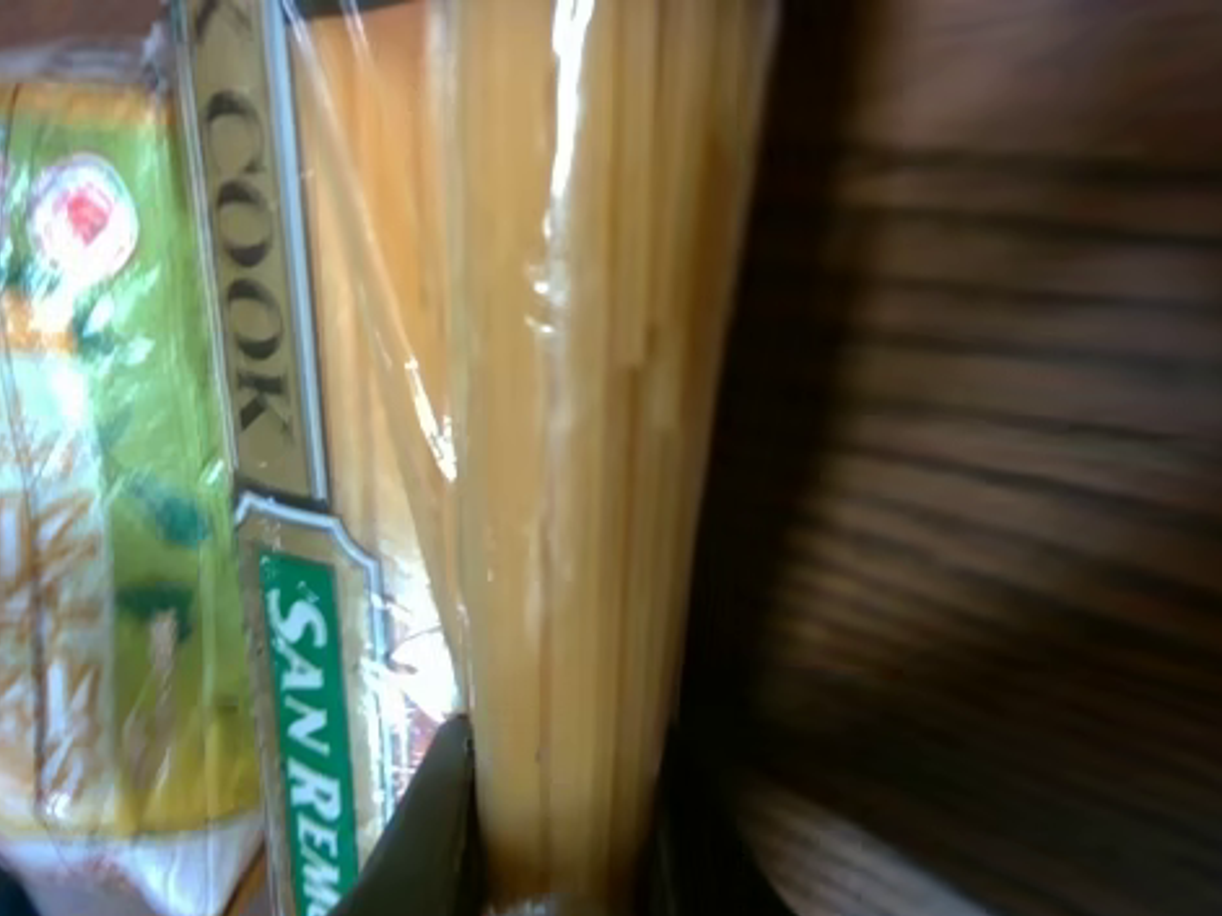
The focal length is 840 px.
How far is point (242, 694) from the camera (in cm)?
12.9
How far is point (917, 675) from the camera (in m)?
0.085
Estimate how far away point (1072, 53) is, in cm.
6.5
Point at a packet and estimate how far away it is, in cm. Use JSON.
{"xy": [60, 445], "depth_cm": 11.7}
